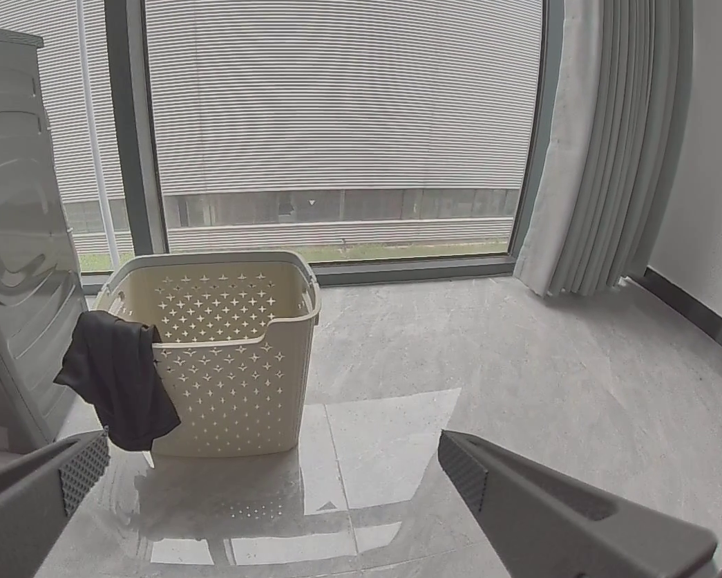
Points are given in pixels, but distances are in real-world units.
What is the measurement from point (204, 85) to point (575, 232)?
1368 millimetres

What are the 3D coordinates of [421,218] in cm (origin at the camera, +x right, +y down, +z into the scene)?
(24.1, -27.0, 141.9)

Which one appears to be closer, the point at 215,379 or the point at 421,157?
the point at 215,379

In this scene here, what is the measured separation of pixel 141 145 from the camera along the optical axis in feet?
2.79

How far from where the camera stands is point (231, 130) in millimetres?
1020

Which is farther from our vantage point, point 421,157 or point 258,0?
point 421,157

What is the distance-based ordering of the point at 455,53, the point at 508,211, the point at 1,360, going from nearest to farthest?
1. the point at 1,360
2. the point at 455,53
3. the point at 508,211

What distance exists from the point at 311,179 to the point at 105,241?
30.62 inches

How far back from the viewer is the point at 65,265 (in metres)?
0.64

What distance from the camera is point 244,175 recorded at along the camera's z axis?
111.2cm

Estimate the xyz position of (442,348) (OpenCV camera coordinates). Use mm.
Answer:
(246, 176, 1098)

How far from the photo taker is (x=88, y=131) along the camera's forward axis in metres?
0.83

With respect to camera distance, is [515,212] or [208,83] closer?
[208,83]

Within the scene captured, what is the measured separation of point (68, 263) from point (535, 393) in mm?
1246

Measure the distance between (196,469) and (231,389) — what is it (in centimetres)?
23.3

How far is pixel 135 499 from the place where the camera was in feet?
1.77

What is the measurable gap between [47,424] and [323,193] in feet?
3.53

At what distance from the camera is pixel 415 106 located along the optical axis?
3.868 ft

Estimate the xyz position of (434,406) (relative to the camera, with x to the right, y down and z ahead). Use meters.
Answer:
(0.186, 0.288, 0.890)

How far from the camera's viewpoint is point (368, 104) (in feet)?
3.69

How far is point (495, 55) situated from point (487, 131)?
11.13 inches

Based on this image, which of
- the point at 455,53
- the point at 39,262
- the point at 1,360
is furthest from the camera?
the point at 455,53

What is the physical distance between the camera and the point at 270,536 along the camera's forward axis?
558 millimetres
